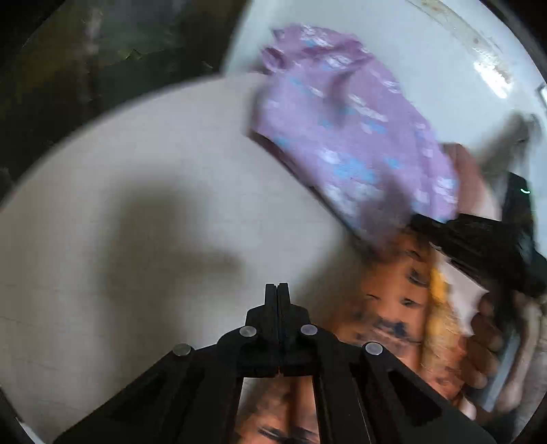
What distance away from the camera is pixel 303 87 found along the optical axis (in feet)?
0.92

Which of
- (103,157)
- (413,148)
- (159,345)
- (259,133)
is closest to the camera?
(159,345)

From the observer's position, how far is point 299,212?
9.37 inches

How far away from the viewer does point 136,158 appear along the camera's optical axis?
0.18 m

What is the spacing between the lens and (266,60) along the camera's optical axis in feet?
1.18

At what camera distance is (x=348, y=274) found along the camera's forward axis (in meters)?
0.23

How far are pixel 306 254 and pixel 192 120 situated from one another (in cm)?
22.5

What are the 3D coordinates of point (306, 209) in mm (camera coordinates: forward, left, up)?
(244, -39, 30)

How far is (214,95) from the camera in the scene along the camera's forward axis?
0.28 meters

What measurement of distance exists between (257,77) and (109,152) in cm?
36.4

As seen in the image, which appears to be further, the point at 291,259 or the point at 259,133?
the point at 259,133

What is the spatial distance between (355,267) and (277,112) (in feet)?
0.72

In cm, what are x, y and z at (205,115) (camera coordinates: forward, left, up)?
(25.1, 9.4, 16.7)

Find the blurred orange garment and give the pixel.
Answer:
[393,307]

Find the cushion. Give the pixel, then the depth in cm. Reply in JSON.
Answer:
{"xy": [353, 131], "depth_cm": 26.0}

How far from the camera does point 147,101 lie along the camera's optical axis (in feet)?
0.73

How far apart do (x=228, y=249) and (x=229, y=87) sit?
0.32 m

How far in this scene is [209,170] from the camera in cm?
21.3

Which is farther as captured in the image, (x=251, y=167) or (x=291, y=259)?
(x=251, y=167)
